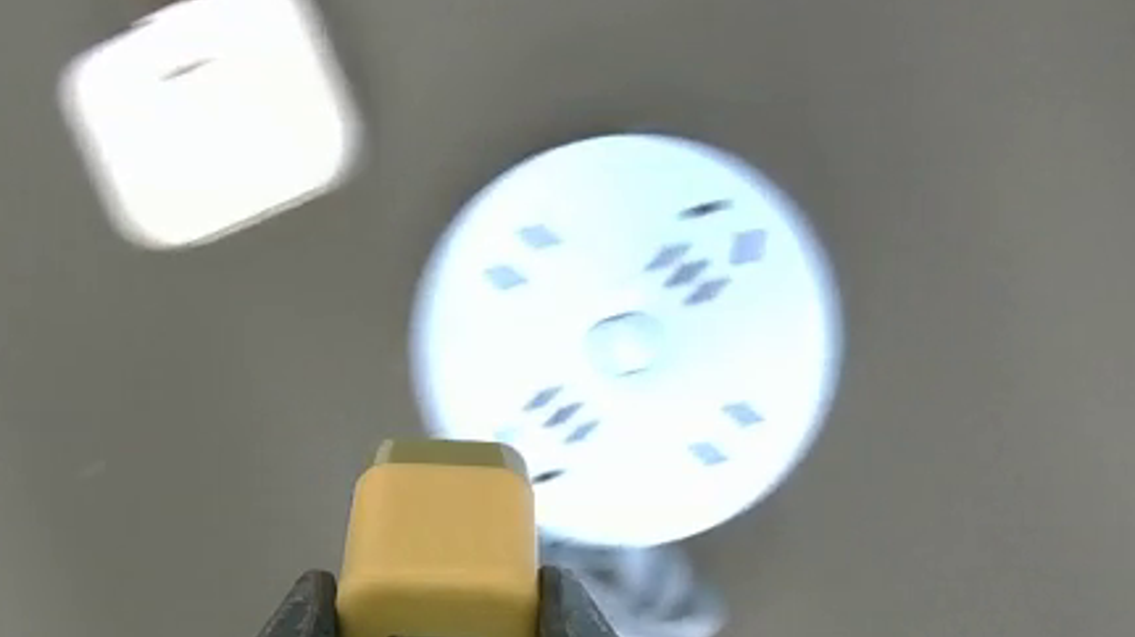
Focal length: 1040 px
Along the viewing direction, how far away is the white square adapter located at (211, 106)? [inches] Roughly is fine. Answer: The depth is 10 in.
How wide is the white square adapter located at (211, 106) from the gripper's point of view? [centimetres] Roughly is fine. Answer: Around 7 cm, I'd say.
